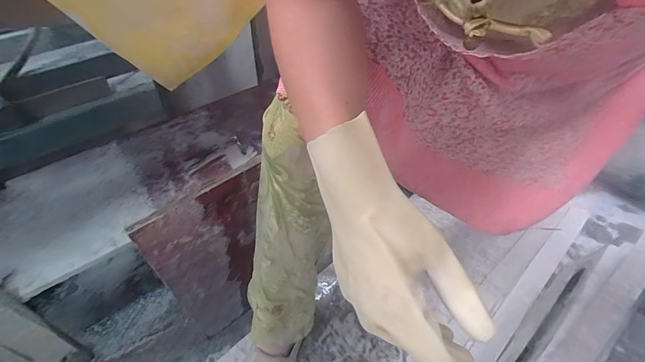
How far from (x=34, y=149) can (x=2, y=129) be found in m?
0.084

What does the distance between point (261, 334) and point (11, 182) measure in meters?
0.616

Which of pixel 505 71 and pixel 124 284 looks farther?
pixel 124 284

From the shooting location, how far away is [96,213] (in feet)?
2.161

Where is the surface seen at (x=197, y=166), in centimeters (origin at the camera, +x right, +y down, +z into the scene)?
(-27.2, -3.3, 74.4)

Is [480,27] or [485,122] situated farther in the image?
[485,122]

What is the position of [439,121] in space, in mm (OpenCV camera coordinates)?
(144, -74, 427)

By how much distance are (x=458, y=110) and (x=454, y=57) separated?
6.7 centimetres

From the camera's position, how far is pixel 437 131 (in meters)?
0.429

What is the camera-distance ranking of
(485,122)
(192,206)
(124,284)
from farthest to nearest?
(124,284), (192,206), (485,122)

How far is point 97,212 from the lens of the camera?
662mm

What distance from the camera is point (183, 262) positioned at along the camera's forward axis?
0.606 meters

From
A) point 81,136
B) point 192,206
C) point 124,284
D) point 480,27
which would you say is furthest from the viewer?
point 81,136

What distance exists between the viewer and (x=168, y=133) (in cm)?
79.9

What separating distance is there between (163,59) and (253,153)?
35.6cm

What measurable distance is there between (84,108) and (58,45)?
24.17 inches

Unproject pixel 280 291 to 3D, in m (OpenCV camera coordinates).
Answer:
(-0.050, 0.129, 0.405)

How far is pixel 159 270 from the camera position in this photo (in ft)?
1.887

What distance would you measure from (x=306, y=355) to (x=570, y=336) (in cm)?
37.1

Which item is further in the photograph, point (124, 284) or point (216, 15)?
point (124, 284)

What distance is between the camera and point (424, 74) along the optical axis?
36.2 cm

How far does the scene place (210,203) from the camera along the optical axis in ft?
1.880

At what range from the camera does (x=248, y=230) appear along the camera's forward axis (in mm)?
681
